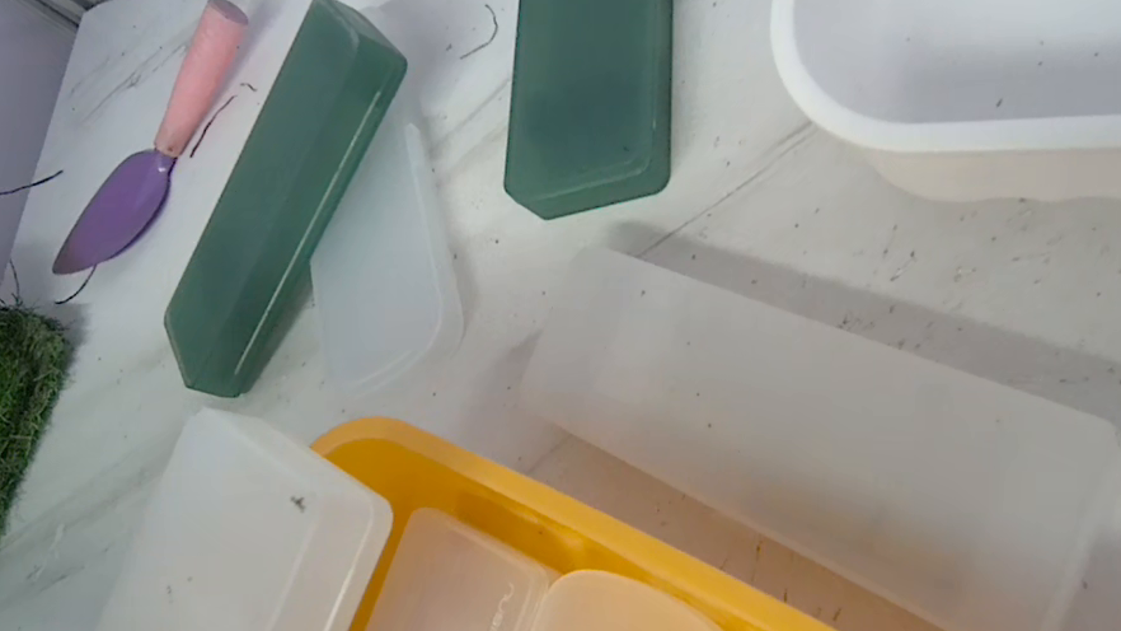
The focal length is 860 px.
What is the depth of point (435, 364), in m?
0.399
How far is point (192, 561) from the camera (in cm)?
23.0
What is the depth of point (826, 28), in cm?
27.9
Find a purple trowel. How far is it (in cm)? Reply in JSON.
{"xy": [126, 202], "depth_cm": 58.1}
